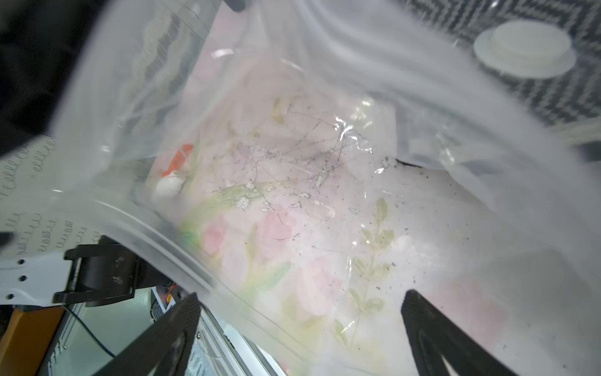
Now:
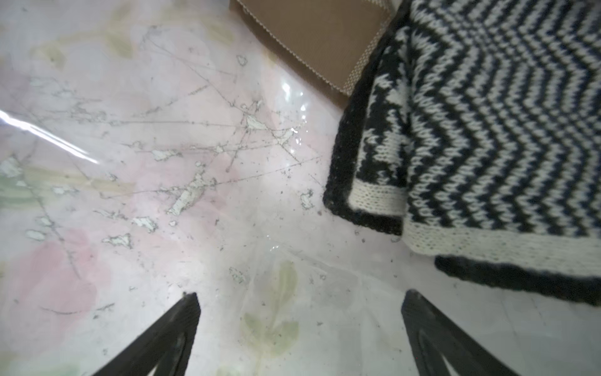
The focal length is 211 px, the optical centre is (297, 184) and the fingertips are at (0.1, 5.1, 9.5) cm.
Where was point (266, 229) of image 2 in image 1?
[364, 184]
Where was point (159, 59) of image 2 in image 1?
[296, 118]
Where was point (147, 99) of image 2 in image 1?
[294, 138]
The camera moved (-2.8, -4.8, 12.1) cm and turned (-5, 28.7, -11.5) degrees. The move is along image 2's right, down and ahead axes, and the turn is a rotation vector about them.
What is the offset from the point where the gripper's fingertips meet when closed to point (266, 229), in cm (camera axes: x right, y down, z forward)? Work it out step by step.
In image 1: (364, 184)
Lens distortion: small
Without the rotation = (364, 184) rotated by (5, -28.7, 11.5) degrees = (257, 168)
Shift in y = 168 − 229 = -61 px
Pixels from centre = 168 − 184 = -16 px
Depth = (focal length × move down − pixels from centre × move ahead) ÷ shift = (211 × (-4.8) − (-16) × 12.1) ÷ (-61) = (-1012.8 − (-193.6)) ÷ (-61) = -819.2 ÷ (-61) = 13.4 cm
Right of the camera ≈ -2.0 cm
Down from the camera ≈ 2.7 cm
From the fingertips = (right, down, depth) − fingertips = (-2.0, 2.7, 13.4) − (0.1, 5.1, 9.5) = (-2.1, -2.4, 3.9) cm
Between the fingers? no
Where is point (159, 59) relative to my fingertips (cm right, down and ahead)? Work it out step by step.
In image 1: (296, 118)
Lens distortion: small
Without the rotation = (296, 118) rotated by (5, -28.7, 11.5) degrees = (198, 77)
Shift in x = 198 − 159 = 39 px
Pixels from centre = 198 − 297 = -99 px
Depth = (focal length × move right − pixels from centre × move ahead) ÷ shift = (211 × (-2.8) − (-99) × 12.1) ÷ 39 = (-590.8 − (-1197.9)) ÷ 39 = 607.1 ÷ 39 = 15.6 cm
Right of the camera ≈ -10.2 cm
Down from the camera ≈ -8.6 cm
From the fingertips = (right, down, depth) − fingertips = (-10.2, -8.6, 15.6) − (0.1, 5.1, 9.5) = (-10.3, -13.7, 6.1) cm
Between the fingers? no
